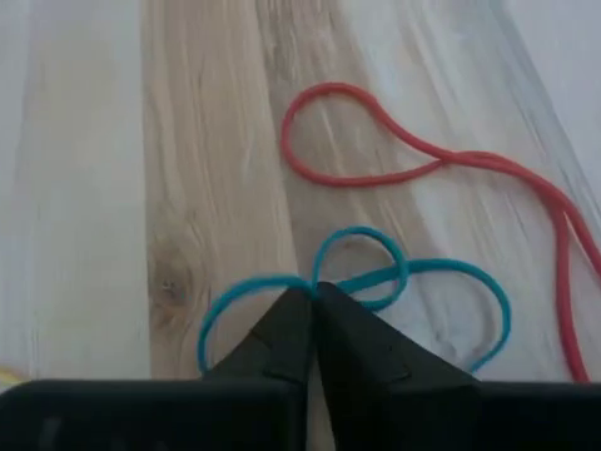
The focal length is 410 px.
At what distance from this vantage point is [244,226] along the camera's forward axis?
10.3cm

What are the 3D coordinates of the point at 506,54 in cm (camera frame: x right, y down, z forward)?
(5.8, -4.8, 11.8)

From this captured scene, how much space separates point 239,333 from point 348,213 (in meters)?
0.040

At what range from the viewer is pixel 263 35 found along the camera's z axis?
0.399 ft

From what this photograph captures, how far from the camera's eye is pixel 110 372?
9.2cm

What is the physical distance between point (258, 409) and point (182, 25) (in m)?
0.122

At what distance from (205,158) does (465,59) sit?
0.078 meters

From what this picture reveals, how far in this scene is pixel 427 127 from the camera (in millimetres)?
112

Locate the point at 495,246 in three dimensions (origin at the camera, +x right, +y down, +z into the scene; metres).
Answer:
(0.047, 0.005, 0.103)

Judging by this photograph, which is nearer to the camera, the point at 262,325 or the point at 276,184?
the point at 262,325

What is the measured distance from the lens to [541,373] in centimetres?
9.4

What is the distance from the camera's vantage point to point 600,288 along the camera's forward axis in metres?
0.100

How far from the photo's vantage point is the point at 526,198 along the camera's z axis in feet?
0.349

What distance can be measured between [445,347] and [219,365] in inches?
2.26

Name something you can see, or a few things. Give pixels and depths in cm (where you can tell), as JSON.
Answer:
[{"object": "tabletop", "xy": [20, 188], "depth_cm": 10.7}, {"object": "blue rubber band", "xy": [373, 295]}, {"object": "red rubber band", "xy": [436, 163]}]

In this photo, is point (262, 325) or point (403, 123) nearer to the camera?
point (262, 325)

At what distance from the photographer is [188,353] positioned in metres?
0.094
